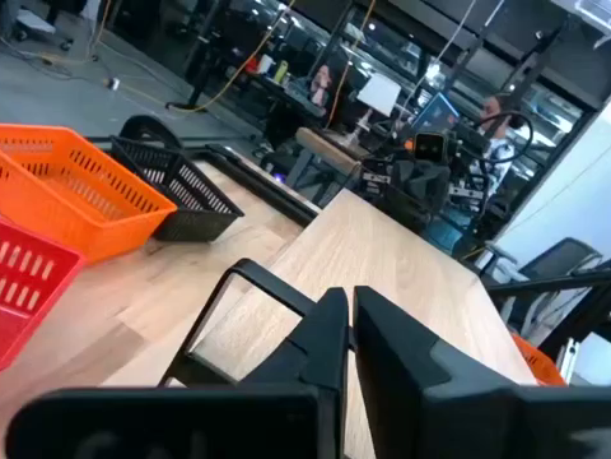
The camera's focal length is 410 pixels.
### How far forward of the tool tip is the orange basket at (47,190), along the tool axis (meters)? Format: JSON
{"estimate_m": 0.217}

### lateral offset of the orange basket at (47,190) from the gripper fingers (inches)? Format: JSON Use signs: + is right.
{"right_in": -8.6}

